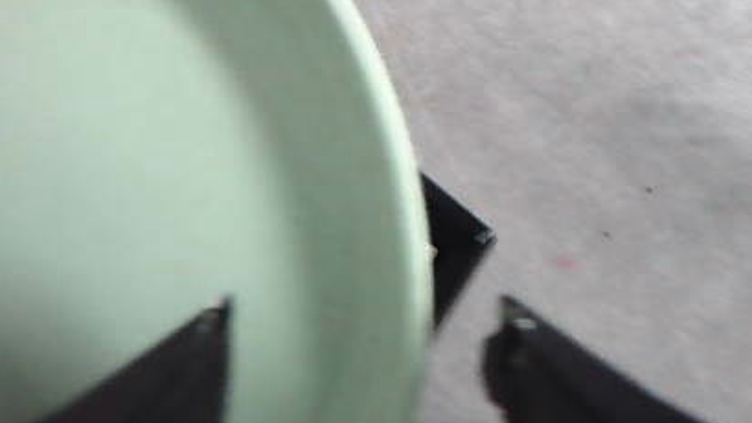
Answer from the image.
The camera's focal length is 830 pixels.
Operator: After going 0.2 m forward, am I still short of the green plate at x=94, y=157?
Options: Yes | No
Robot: No
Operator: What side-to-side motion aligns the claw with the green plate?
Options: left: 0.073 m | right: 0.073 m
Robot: left: 0.073 m
